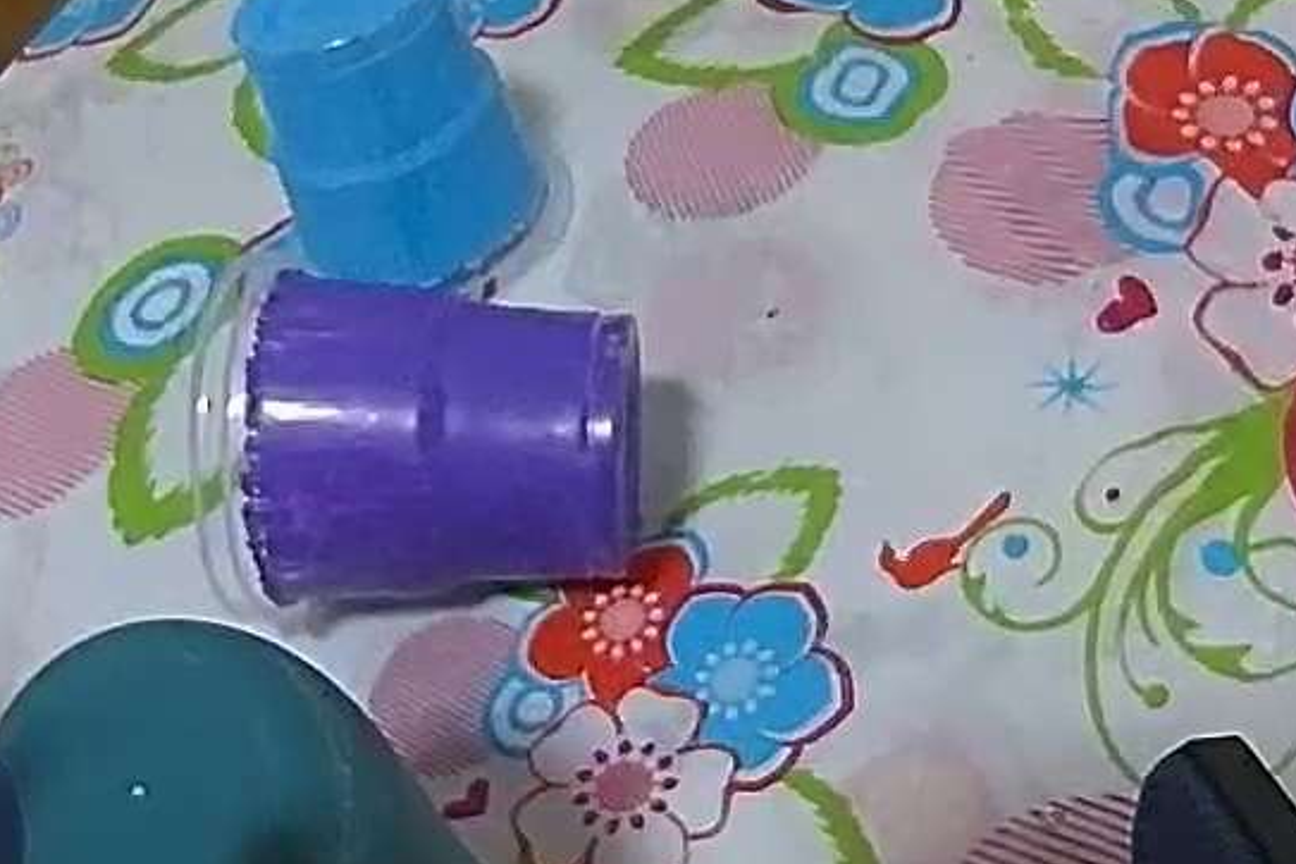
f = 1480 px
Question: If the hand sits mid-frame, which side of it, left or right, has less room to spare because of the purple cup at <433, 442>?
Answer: Left.

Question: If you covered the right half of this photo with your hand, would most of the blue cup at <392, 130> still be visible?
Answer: Yes.

